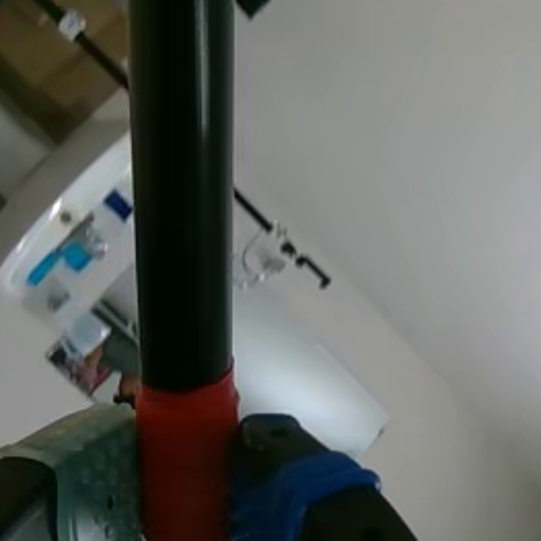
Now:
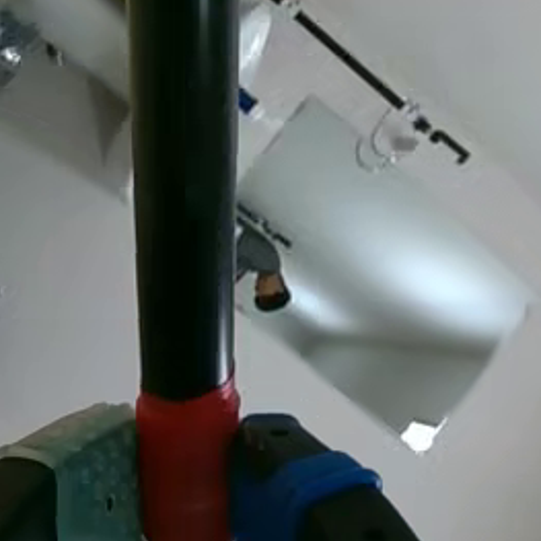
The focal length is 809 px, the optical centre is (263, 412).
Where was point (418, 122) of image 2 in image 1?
[285, 246]
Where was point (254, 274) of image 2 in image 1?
[118, 375]
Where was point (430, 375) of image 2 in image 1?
hidden
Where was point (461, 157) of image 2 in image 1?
[323, 282]
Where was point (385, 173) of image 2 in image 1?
[254, 290]
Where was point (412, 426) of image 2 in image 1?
hidden
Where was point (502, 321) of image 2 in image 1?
[358, 439]
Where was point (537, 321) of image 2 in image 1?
[389, 441]
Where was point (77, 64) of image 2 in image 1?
out of view
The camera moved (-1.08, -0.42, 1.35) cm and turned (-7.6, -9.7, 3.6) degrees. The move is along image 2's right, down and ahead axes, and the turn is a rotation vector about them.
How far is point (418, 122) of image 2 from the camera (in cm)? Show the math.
In image 1: (285, 246)
Lens distortion: small
Without the rotation = (285, 246) rotated by (7.6, 9.7, -3.6) degrees = (413, 120)
Parallax in x = 413 - 418 = -5 px, too small to triangulate
Depth ≈ 149.1 cm
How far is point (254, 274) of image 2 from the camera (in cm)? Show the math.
In image 1: (118, 375)
Lens distortion: small
Without the rotation = (118, 375) rotated by (7.6, 9.7, -3.6) degrees = (250, 272)
Parallax in x = 250 - 254 = -4 px, too small to triangulate
Depth ≈ 235.9 cm
